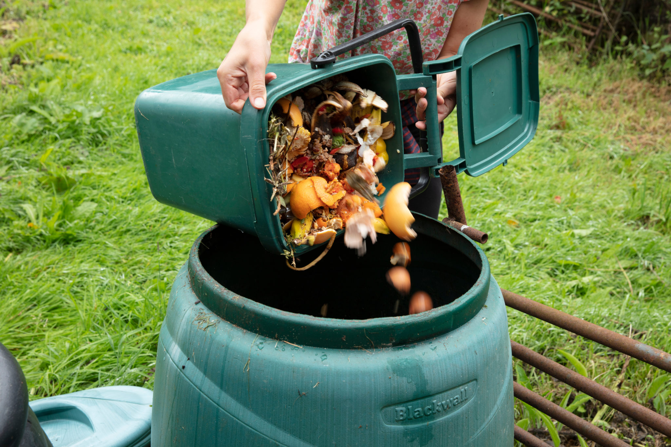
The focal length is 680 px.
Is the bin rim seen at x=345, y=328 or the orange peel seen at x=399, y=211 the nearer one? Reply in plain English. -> Of the bin rim seen at x=345, y=328 and the orange peel seen at x=399, y=211, the shallower in depth is the bin rim.
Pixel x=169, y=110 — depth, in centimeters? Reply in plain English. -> The estimated depth of pixel x=169, y=110 from the camera is 113.1 cm.
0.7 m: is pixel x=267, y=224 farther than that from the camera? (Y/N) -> Y.
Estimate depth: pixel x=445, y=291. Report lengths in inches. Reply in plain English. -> The z-distance from the camera to pixel x=445, y=291 is 54.3 in.
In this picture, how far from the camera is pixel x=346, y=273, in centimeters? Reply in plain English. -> The camera sees pixel x=346, y=273 at a depth of 148.7 cm.
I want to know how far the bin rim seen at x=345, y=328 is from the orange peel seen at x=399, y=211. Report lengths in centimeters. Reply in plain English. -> The bin rim seen at x=345, y=328 and the orange peel seen at x=399, y=211 are 31.4 cm apart.
